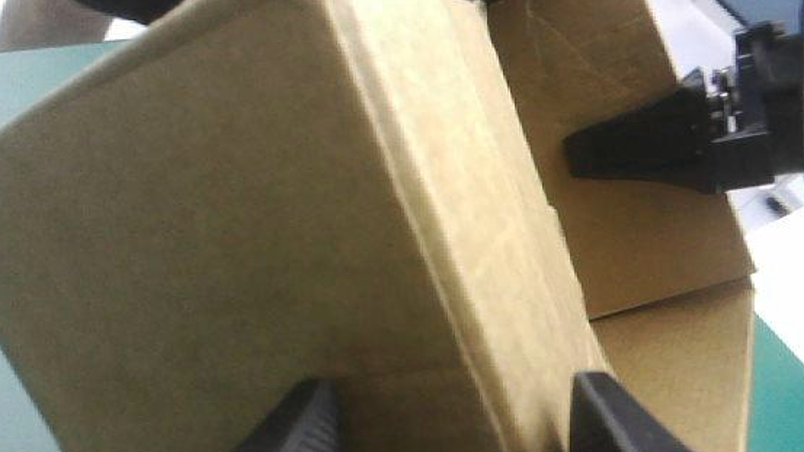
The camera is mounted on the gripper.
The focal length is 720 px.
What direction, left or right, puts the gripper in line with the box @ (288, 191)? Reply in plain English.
Relative to my fingers, the box @ (288, 191) is on my left.
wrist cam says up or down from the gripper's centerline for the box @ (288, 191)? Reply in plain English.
In the camera picture, the jaws need to travel toward the box @ (288, 191) by going up.
